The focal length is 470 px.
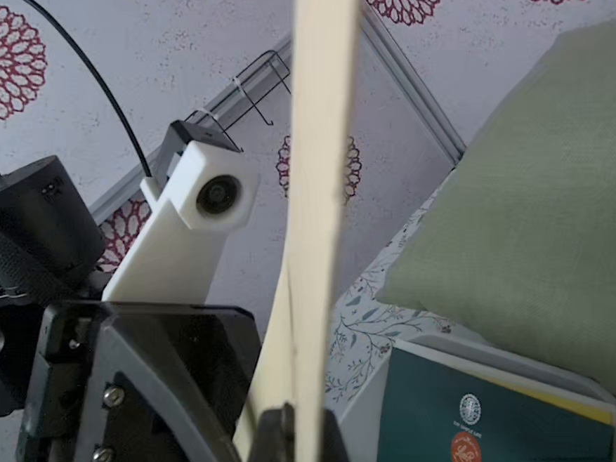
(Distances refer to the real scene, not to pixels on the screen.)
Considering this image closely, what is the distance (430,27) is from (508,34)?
0.148m

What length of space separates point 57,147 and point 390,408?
23.94 inches

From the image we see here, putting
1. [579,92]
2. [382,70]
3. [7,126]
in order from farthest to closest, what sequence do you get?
[382,70] → [7,126] → [579,92]

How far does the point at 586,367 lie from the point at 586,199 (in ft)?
0.361

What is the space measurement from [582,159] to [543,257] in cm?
8.5

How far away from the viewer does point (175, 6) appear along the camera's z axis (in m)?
0.770

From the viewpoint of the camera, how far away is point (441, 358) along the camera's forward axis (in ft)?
1.434

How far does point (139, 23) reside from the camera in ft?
2.472

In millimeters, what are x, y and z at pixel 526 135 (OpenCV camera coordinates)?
(213, -89, 460)

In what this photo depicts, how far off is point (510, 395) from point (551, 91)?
0.287m

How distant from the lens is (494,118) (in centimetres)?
53.7

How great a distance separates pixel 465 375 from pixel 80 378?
1.027ft

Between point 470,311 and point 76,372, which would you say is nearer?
point 76,372

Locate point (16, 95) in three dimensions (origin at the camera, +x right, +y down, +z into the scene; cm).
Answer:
(-45.5, -19.8, 70.4)

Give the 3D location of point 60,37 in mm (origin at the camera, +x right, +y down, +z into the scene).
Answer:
(-398, -290, 716)

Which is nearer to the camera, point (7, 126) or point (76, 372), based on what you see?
point (76, 372)

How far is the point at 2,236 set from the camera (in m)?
0.226

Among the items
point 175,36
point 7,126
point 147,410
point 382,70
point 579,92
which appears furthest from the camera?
point 382,70

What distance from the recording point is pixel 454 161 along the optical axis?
0.966 m

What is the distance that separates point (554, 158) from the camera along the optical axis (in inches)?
16.03

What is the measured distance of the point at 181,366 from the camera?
6.82 inches

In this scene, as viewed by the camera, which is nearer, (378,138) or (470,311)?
(470,311)

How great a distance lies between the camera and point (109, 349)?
0.174 m
